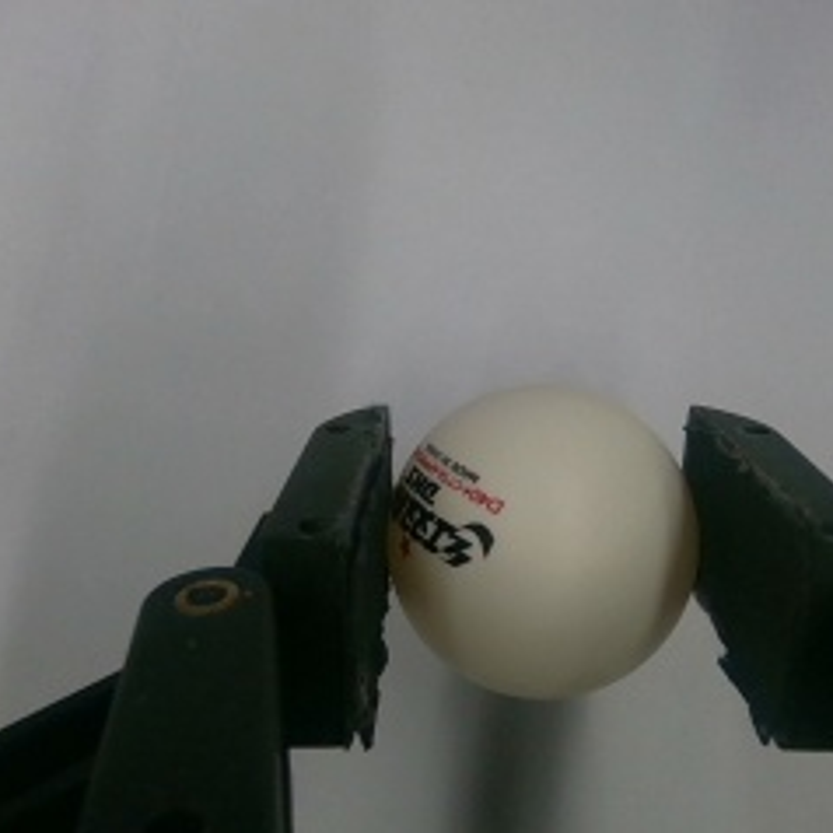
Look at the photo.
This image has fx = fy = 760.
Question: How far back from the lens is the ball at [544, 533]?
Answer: 0.073 meters

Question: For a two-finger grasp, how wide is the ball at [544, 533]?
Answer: 0.033 meters

